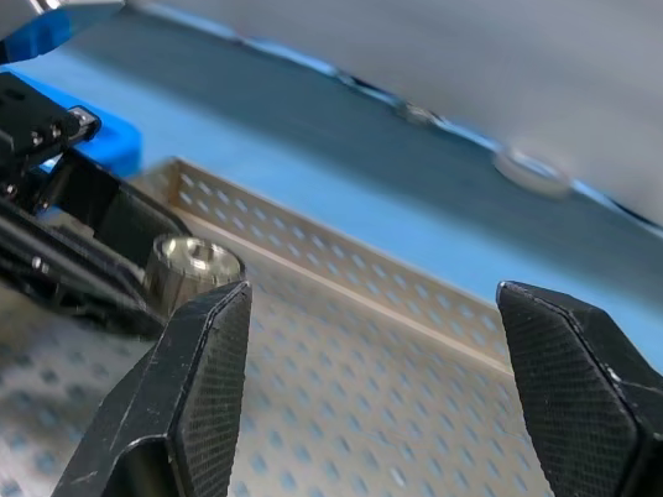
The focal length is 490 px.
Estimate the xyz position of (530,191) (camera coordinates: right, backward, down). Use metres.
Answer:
(0.223, -0.552, -0.064)

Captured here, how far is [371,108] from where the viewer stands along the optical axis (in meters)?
0.625

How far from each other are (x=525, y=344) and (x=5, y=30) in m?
0.156

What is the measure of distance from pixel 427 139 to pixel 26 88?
1.551ft

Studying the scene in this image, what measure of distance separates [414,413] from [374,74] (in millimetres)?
486

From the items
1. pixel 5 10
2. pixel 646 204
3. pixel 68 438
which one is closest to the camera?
pixel 5 10

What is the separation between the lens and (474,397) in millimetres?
276

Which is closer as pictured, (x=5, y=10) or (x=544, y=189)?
(x=5, y=10)

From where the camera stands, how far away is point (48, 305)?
0.183 m

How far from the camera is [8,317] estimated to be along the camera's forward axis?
226 mm

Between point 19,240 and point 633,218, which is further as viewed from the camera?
point 633,218

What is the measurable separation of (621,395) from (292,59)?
67.9cm

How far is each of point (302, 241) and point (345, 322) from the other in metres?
0.062

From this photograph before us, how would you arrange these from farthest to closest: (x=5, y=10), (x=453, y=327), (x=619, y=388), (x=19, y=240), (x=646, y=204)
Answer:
(x=646, y=204) > (x=453, y=327) > (x=19, y=240) > (x=5, y=10) > (x=619, y=388)

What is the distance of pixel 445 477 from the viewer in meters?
0.228

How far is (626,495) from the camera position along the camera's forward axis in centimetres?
6.2

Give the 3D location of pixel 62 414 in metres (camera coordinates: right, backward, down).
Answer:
(-0.111, -0.197, 0.069)

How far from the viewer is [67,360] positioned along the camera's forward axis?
218 mm

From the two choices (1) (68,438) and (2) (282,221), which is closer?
(1) (68,438)

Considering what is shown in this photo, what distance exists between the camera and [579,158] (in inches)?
21.92

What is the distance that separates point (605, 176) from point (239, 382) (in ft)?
1.886

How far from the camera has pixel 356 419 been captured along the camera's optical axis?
241 mm

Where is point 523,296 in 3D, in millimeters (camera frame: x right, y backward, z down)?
(36, -92, 9)
